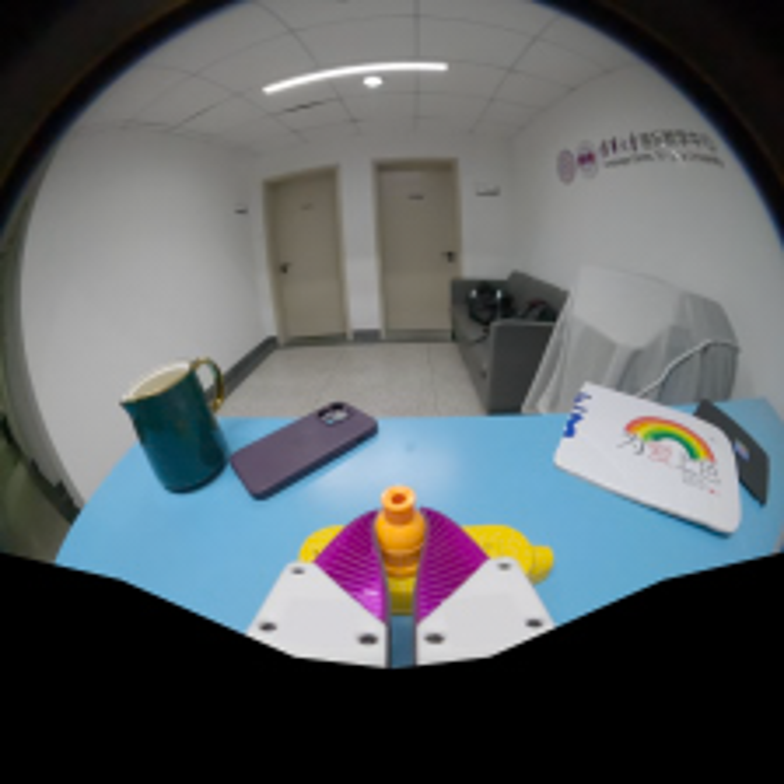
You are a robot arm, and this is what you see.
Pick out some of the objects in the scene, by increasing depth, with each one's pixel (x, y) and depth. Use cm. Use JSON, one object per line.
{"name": "green ceramic pitcher", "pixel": [183, 442], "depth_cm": 23.8}
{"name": "purple smartphone", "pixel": [264, 467], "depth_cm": 28.1}
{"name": "gray sofa", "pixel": [502, 362], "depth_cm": 156.2}
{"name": "black bag", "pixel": [537, 309], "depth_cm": 186.3}
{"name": "black bag", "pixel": [488, 302], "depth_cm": 238.5}
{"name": "beige door", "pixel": [302, 215], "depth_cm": 295.2}
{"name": "beige door", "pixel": [418, 232], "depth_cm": 300.9}

